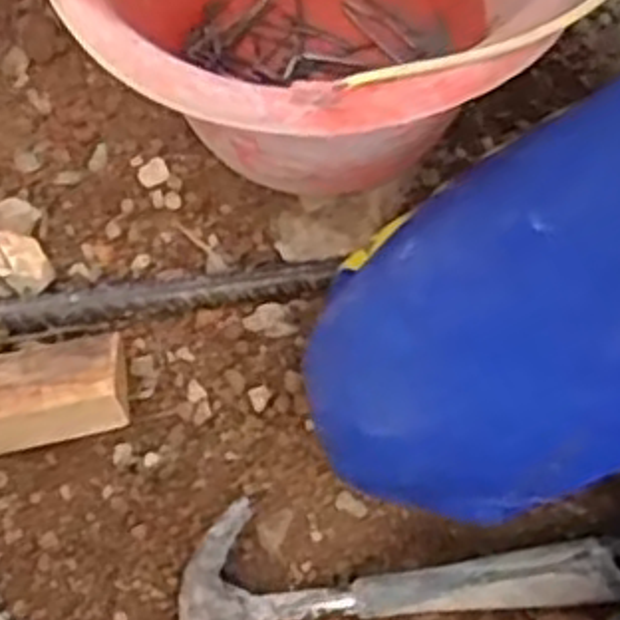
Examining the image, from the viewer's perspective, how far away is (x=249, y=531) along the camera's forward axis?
2.175 ft

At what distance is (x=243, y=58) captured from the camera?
0.760 meters

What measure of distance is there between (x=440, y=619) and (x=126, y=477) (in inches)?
7.51

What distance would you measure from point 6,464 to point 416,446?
24.7cm

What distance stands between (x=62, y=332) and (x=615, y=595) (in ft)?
1.142

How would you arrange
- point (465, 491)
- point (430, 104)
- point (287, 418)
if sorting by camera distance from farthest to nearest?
point (287, 418) > point (465, 491) > point (430, 104)

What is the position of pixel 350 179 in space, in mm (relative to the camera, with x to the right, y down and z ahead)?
(26, -83, 719)

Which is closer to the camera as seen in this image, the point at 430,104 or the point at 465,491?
the point at 430,104

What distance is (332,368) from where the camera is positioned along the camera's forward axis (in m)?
0.587

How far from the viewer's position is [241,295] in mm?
710

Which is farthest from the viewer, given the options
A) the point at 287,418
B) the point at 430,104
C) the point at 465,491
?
the point at 287,418

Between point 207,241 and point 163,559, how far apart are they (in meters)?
0.204

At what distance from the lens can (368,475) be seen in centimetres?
58.9

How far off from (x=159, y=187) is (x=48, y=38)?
0.143 metres

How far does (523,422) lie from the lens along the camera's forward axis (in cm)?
55.6

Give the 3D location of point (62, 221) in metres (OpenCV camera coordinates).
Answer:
(-0.162, -0.058, 0.737)

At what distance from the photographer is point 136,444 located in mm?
671

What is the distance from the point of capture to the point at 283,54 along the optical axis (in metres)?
0.764

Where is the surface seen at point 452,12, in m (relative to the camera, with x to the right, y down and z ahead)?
(0.095, -0.199, 0.756)

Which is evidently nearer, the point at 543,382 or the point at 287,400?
the point at 543,382

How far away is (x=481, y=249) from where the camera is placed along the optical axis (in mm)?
558

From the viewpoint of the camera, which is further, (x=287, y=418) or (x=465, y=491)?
(x=287, y=418)

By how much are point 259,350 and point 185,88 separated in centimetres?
21.6
